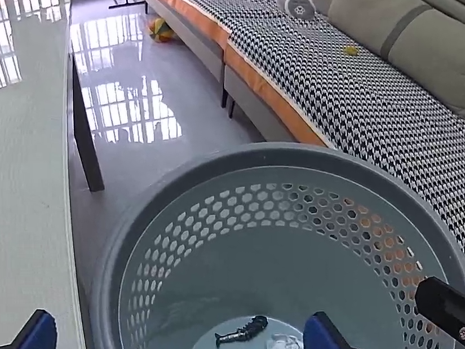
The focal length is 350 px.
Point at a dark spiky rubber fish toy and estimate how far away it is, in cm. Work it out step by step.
Location: (241, 330)
Edge pixels: (215, 344), (267, 321)
Span in the image = sqrt((267 - 215)^2 + (344 - 321)^2) = 57 px
Real span ≈ 7.5 cm
Distance from the camera = focal length * real span / span in the image = 350 * 7.5 / 57 = 46.1 cm
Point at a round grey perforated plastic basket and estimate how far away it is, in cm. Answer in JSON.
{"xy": [361, 188], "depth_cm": 26.7}
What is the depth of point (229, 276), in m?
0.369
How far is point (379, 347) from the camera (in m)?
0.268
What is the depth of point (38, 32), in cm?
42.6
